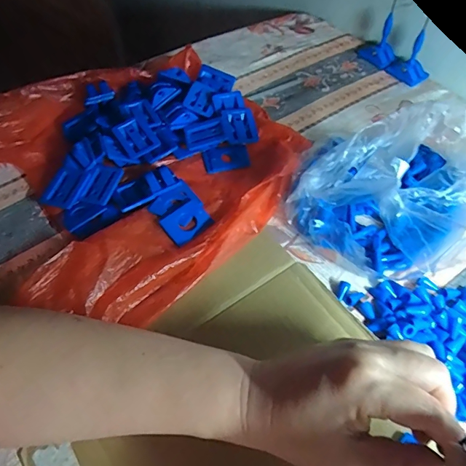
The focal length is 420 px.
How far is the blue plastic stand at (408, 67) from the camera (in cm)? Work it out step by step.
Edges: (425, 31), (386, 72)
Actual size ≈ 7.0 cm
Size in the image = √((425 − 386)² + (72 − 31)²) = 57 px
Distance from the camera = focal length × actual size ÷ size in the image = 420 × 7.0 ÷ 57 = 51.6 cm
